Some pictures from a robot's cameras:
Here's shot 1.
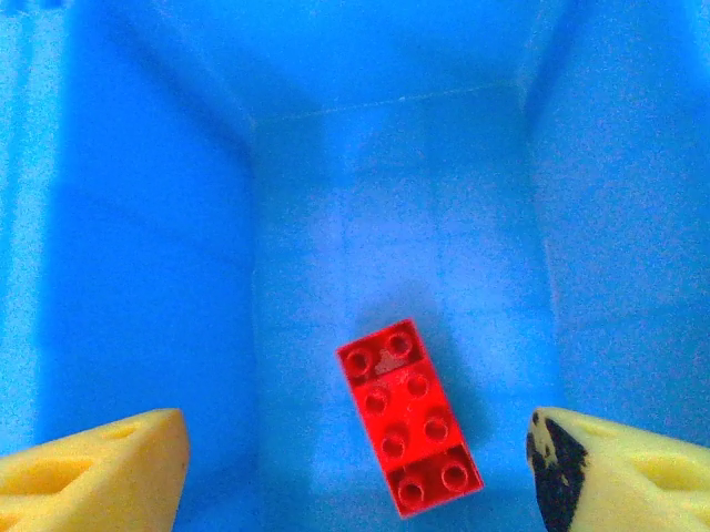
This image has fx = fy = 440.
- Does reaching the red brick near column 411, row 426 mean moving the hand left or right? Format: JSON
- {"value": "right"}
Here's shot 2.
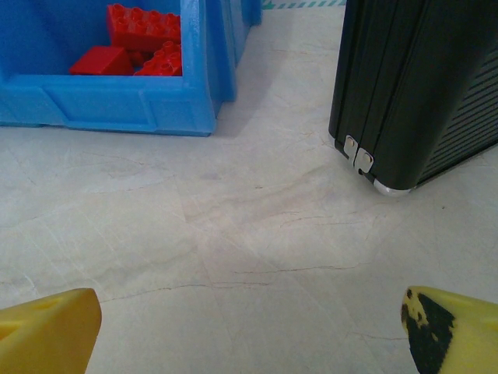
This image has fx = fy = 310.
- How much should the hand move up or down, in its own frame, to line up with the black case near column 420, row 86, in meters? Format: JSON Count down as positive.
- {"down_m": -0.055}
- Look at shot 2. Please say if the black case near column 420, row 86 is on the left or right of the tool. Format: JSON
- {"value": "right"}
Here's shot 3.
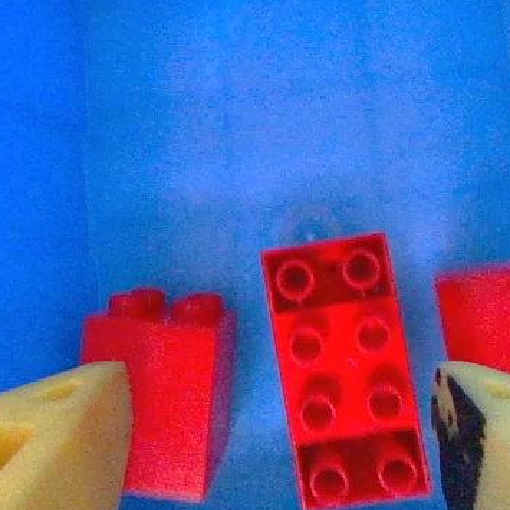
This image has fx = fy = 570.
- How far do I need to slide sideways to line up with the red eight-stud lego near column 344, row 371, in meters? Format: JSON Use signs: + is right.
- {"right_m": 0.016}
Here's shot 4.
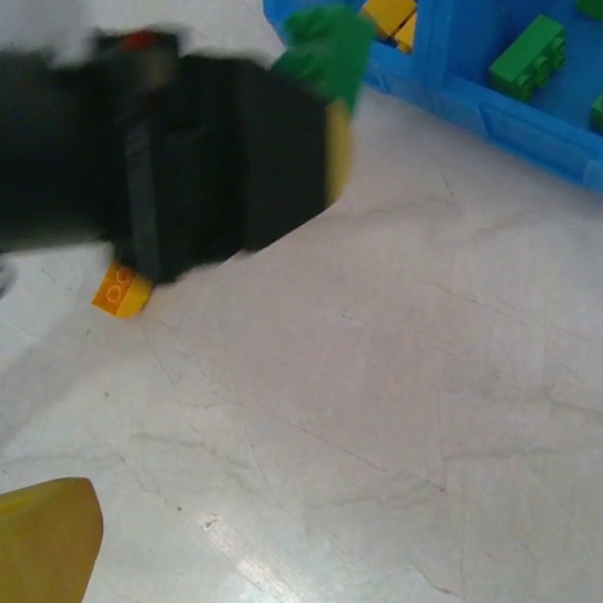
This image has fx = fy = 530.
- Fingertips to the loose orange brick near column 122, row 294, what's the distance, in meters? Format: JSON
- {"value_m": 0.361}
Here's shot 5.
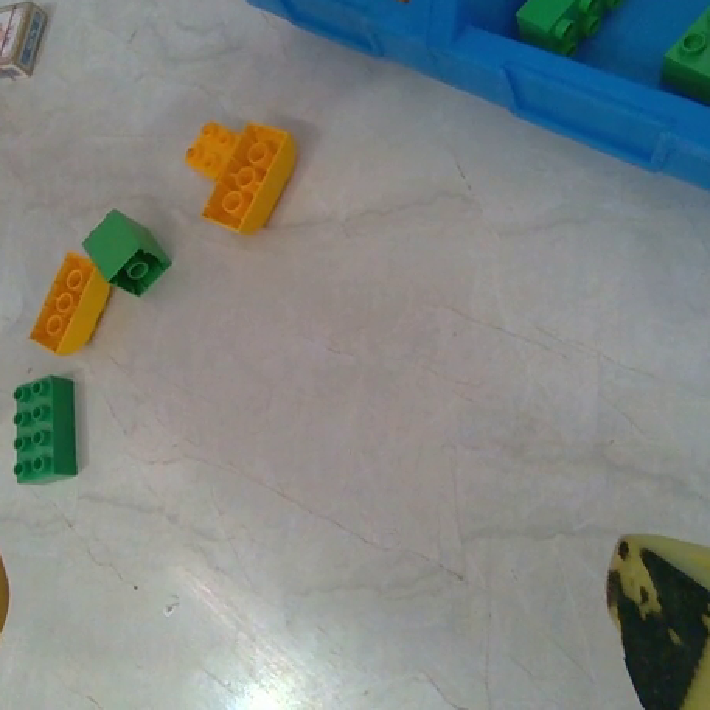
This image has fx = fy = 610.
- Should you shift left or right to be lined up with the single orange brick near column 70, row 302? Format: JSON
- {"value": "left"}
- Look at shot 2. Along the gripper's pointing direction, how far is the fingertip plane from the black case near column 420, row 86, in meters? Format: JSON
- {"value_m": 0.059}
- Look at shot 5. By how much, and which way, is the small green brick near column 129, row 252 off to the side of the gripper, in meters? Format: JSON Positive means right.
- {"right_m": -0.102}
